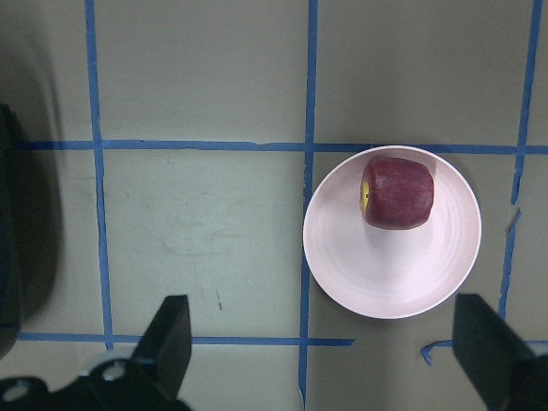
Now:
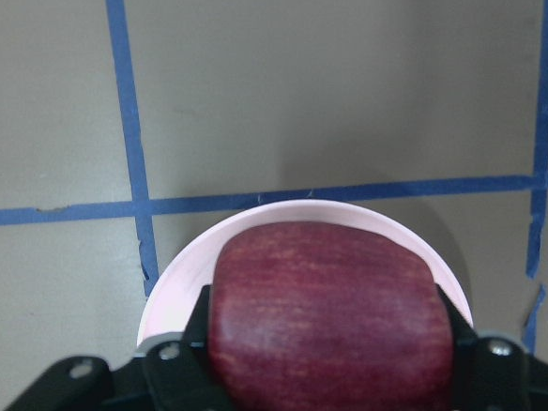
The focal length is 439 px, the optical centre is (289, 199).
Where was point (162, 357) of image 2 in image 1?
on the gripper
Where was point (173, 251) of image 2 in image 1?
[323, 171]
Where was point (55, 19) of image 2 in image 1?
[281, 46]
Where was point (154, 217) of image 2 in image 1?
[315, 152]
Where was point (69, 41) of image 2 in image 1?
[287, 58]
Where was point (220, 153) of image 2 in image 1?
[354, 121]
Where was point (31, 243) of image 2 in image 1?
[248, 161]
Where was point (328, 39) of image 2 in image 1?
[416, 67]
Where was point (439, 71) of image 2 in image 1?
[471, 88]
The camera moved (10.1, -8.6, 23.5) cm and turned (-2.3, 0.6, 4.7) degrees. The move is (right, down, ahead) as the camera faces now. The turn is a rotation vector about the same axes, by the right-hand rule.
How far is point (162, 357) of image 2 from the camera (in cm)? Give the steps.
Match in image 1: it moves with the camera, so can't triangulate
Estimated depth ≈ 10.4 cm
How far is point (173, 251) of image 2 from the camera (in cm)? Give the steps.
Match in image 1: (323, 171)
Lens distortion: small
Without the rotation = (323, 171) rotated by (2.3, -0.6, -4.7) degrees = (315, 151)
Parallax in x = 315 - 173 = 142 px
Pixels from centre = 315 - 289 = 26 px
Depth = (focal length × move right - pixels from centre × move ahead) / parallax = (439 × 10.1 - 26 × 23.5) / 142 = (4433.9 - 611) / 142 = 3822.9 / 142 = 26.9 cm
